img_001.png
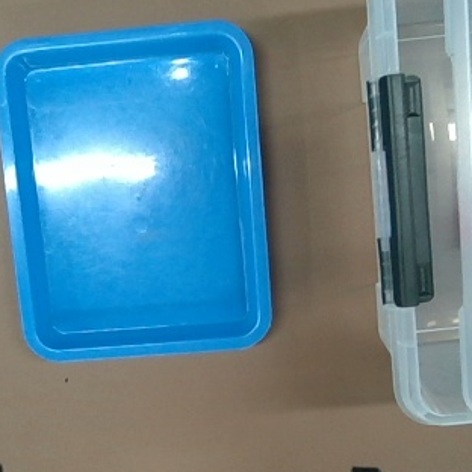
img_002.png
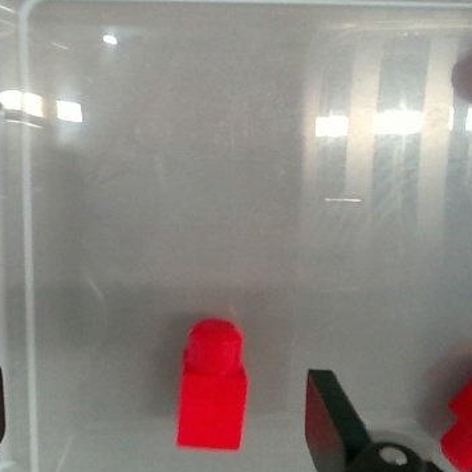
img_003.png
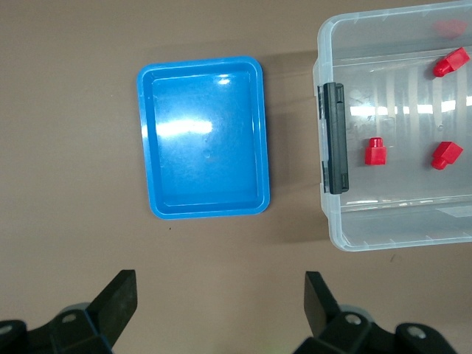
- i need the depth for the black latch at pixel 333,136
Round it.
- roughly 18in
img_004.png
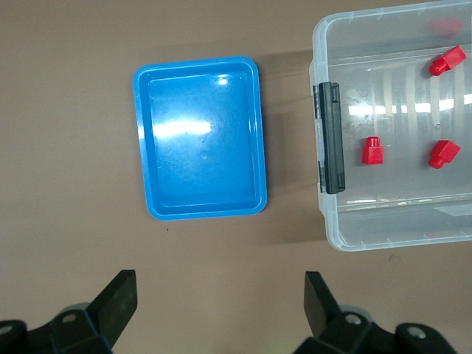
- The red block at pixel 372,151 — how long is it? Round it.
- roughly 2in
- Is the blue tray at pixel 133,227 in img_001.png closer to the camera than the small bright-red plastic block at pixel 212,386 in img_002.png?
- nope
